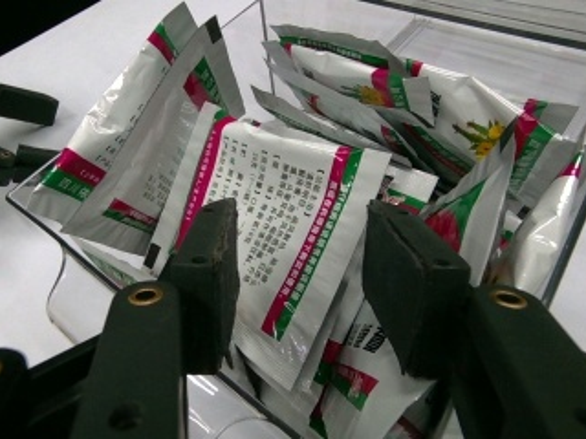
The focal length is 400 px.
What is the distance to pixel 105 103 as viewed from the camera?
0.13 meters

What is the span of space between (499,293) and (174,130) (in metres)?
0.12

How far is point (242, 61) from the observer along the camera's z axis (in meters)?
0.18

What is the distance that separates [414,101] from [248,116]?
0.236ft

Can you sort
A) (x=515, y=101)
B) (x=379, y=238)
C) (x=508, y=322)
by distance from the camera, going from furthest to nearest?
(x=515, y=101) > (x=379, y=238) > (x=508, y=322)

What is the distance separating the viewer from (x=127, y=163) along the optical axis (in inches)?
5.11

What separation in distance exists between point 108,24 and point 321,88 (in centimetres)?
33.8

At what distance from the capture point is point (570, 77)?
0.462ft

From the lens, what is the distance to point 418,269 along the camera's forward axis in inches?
2.84

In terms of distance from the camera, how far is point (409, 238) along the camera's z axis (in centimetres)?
8.0

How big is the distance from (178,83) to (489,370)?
4.90 inches

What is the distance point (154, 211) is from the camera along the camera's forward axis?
14.9 cm

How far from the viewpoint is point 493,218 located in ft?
0.32

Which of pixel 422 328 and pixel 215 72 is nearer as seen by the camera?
pixel 422 328

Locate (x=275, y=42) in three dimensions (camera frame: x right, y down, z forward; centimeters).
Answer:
(-0.8, -8.3, 18.6)

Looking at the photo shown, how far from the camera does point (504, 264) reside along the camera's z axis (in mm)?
90

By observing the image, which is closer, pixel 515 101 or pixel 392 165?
pixel 392 165

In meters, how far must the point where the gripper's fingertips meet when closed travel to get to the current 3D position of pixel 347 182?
0.02

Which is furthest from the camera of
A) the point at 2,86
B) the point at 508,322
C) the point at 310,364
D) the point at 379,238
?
the point at 2,86

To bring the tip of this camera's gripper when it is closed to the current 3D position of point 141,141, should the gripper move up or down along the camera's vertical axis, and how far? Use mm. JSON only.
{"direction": "up", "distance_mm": 35}

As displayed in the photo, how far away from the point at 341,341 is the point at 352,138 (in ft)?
0.23

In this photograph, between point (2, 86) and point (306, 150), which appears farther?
point (2, 86)

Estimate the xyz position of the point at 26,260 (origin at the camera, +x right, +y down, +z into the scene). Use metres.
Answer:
(-0.161, 0.025, 0.228)

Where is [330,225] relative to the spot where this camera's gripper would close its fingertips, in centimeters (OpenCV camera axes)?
(0.9, -0.7, 0.2)

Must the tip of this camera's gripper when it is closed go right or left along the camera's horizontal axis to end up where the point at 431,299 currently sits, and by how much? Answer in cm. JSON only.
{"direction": "right", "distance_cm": 2.2}

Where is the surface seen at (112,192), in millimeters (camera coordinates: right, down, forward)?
(-60, -9, 129)
